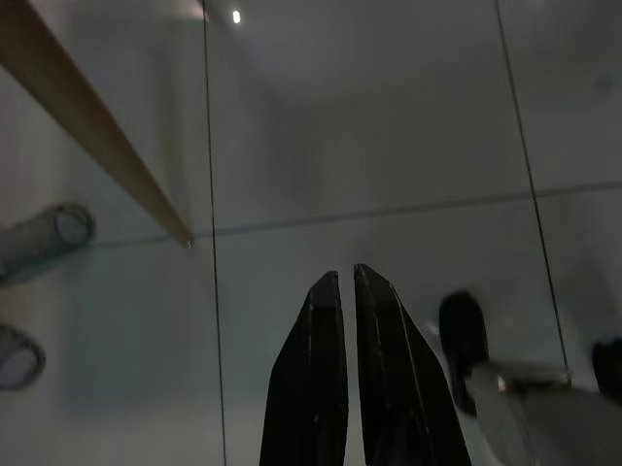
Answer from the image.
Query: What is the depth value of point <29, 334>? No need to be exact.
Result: Roughly 79 cm.
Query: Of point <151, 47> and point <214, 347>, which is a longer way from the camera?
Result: point <151, 47>
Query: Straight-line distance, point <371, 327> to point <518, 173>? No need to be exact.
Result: Straight line: 69 cm.
